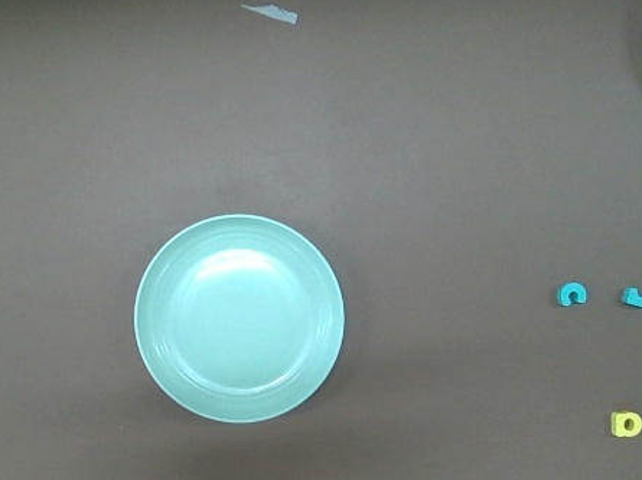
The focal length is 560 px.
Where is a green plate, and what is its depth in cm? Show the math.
Position in the image: (238, 307)
Endpoints: (134, 318), (344, 318)
Size in pixels = 344 − 134 = 210 px
Real size ≈ 19.8 cm
Distance from the camera = focal length × real size ÷ size in pixels = 560 × 19.8 ÷ 210 = 52.8 cm
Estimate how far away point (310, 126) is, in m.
0.540
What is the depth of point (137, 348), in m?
0.560
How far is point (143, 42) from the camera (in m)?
0.541
